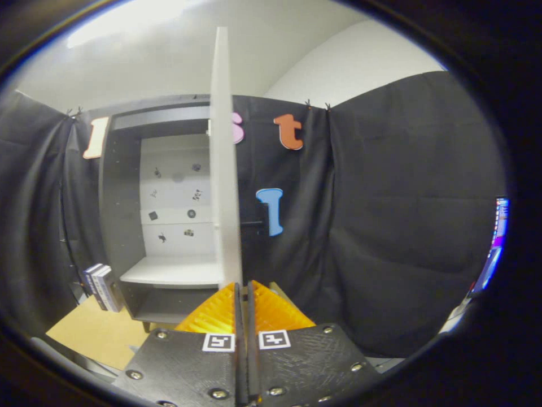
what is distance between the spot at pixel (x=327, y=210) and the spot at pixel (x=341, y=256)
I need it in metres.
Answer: 0.341 m
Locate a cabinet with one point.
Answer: (x=121, y=215)
